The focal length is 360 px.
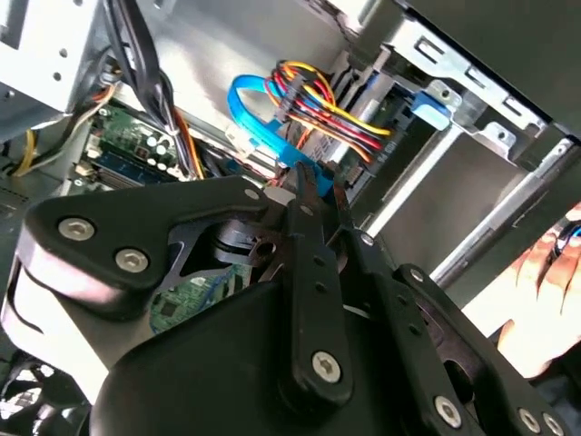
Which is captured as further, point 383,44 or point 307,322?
point 383,44

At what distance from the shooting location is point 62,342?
69 mm

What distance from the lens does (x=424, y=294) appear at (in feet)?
0.366

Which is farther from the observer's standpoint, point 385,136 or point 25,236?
point 385,136

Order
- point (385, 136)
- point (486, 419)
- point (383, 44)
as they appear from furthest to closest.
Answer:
point (385, 136)
point (383, 44)
point (486, 419)

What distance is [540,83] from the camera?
139 millimetres

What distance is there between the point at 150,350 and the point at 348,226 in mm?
87

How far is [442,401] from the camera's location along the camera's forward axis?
6.9cm

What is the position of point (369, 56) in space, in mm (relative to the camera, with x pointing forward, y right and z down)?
(136, 30, -60)

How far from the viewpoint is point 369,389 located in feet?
0.240

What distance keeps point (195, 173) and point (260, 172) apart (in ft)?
0.166

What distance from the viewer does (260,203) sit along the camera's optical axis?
0.373 feet

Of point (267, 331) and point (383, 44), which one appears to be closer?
point (267, 331)

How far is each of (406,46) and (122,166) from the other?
24.3cm

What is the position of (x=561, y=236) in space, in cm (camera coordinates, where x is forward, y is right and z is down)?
(36.7, 28.1, 2.2)

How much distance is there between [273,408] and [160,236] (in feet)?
0.140

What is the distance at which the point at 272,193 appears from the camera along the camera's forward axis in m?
0.129

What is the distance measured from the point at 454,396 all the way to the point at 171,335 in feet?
0.188

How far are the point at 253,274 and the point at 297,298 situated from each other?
4.2 cm

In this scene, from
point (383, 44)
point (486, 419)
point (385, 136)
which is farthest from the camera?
point (385, 136)

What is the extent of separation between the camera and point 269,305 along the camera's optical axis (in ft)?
0.274

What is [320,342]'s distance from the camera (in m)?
0.069

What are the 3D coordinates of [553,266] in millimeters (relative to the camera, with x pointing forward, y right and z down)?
(362, 269, 53)
